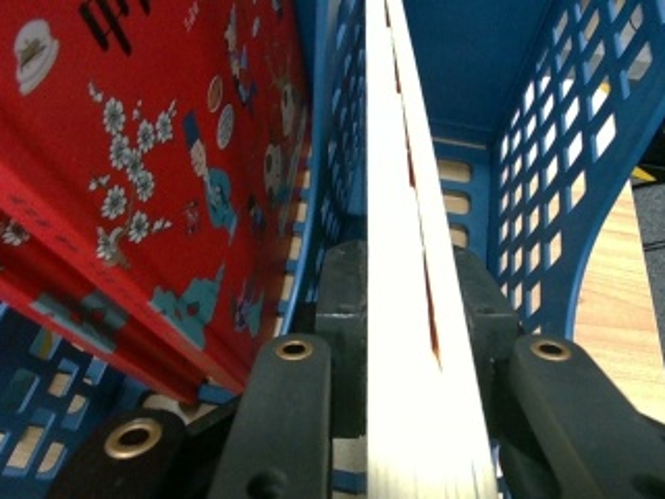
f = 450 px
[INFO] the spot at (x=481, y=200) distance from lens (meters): 0.26
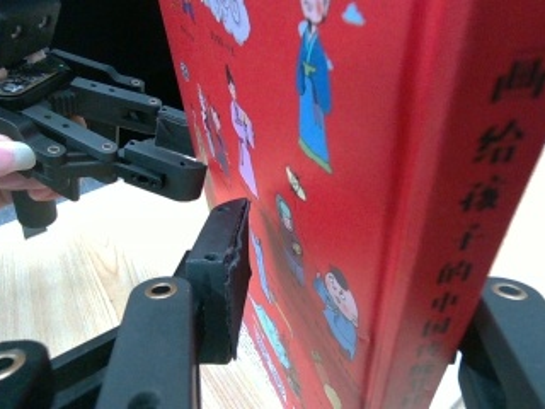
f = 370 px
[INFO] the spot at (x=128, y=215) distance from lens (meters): 0.38
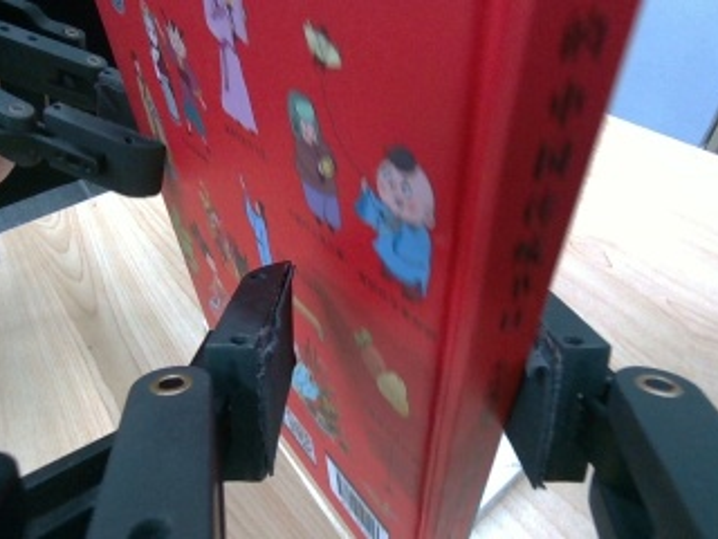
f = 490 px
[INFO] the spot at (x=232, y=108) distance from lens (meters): 0.10
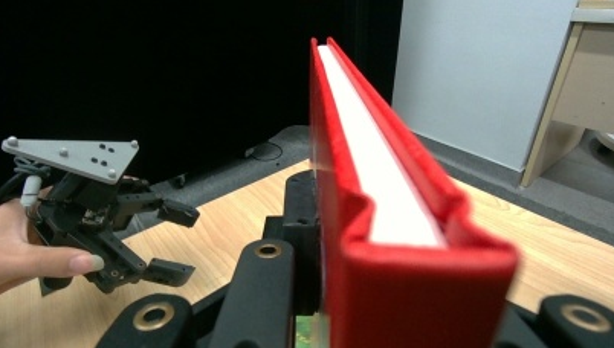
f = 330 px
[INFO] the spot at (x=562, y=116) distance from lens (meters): 1.26
